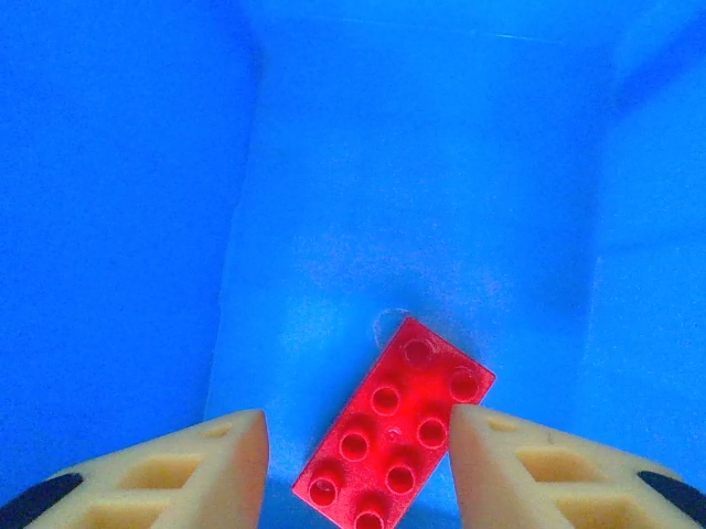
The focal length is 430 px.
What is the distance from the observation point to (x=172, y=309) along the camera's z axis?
124mm

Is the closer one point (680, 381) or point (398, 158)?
point (680, 381)

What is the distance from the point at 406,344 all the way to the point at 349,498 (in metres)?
0.05

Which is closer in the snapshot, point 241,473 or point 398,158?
point 241,473

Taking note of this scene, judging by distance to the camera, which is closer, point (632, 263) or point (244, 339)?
point (632, 263)

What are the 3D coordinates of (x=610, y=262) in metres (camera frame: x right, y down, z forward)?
(0.082, -0.001, 0.138)

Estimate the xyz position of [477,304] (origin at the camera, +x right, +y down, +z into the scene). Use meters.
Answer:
(0.042, 0.014, 0.147)

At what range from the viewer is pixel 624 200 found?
0.13 metres

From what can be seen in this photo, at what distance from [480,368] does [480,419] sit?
4.9 centimetres

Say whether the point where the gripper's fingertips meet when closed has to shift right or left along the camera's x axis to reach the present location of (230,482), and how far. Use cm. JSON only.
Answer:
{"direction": "left", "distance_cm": 2.1}

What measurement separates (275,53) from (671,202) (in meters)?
0.14

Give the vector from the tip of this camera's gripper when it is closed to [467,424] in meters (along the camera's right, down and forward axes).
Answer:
(0.020, -0.005, -0.013)

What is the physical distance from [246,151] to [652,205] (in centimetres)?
13.1

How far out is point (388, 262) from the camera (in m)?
0.15

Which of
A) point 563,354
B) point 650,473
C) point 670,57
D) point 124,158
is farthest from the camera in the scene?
point 563,354

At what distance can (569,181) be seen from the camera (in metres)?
0.15

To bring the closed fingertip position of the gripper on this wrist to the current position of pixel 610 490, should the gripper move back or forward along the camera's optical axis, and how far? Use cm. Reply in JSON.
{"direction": "back", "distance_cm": 3.5}

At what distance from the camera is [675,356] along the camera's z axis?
10.4cm

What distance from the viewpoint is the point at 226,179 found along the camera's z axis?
145 mm

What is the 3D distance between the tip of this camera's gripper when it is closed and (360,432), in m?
0.03

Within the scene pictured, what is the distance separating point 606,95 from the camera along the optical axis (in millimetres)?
146

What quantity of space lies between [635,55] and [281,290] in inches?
5.46

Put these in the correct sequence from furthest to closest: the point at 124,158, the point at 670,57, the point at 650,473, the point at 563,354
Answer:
the point at 563,354 > the point at 670,57 > the point at 124,158 > the point at 650,473

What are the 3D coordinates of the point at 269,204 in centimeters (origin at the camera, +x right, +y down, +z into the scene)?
(-3.1, -2.2, 15.5)

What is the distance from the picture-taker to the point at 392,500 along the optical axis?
0.416 ft

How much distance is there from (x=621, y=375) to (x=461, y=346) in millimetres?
47

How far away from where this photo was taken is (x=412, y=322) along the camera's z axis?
131 millimetres
